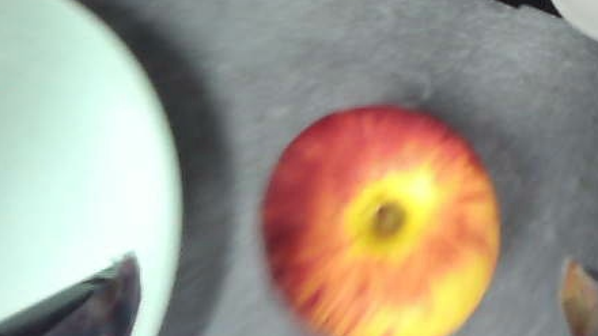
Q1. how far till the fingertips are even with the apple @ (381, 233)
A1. ~2.8 cm.

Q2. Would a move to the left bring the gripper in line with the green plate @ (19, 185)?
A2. Yep.

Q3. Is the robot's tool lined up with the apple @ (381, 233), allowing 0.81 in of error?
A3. Yep.

